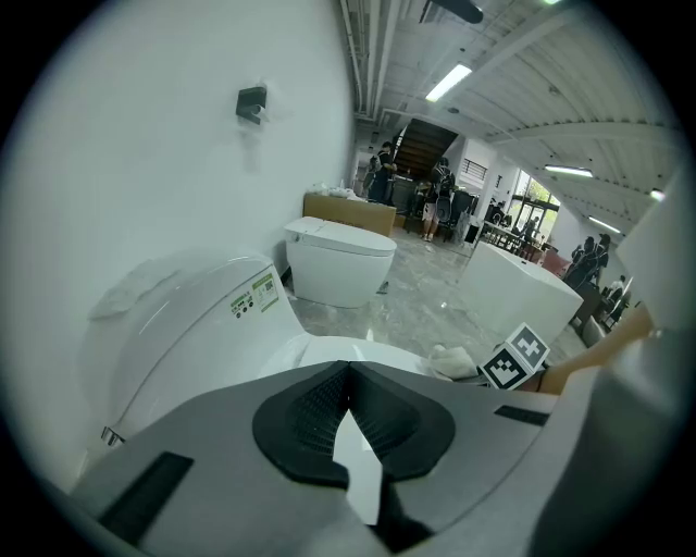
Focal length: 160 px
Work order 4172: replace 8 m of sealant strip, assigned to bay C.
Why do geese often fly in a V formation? Flying in a V lets each bird save energy by using the lift from the one ahead.
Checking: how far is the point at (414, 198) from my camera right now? 3.7 m
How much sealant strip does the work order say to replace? 8 m
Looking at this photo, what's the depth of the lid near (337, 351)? 0.3 m
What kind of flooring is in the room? Shiny grey stone-look floor
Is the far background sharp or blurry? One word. Blurry
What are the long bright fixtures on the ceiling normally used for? They're used to light up the room.
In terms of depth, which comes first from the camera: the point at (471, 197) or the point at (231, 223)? the point at (231, 223)
